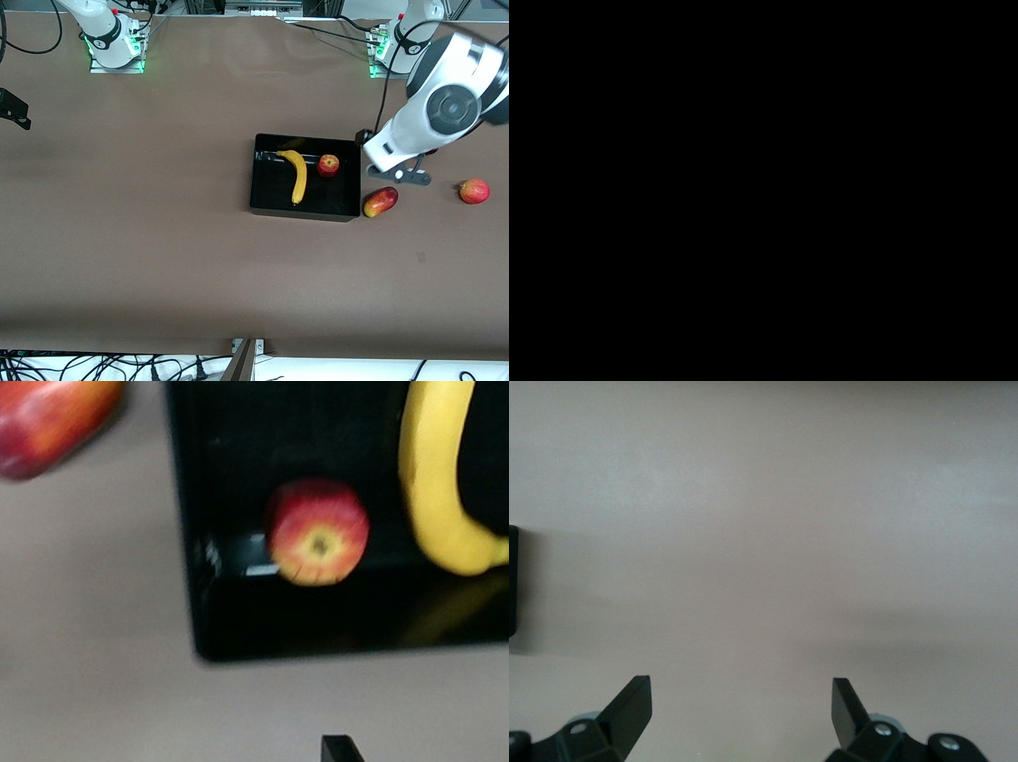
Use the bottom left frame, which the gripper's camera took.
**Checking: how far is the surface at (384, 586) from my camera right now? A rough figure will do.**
I'd say 44 cm.

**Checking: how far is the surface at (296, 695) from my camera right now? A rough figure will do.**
I'd say 52 cm.

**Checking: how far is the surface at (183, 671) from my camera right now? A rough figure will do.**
I'd say 50 cm.

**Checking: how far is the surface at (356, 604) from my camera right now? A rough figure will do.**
I'd say 43 cm.

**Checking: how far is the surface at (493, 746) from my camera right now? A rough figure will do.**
I'd say 57 cm.

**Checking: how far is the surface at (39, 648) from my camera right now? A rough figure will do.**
I'd say 48 cm.

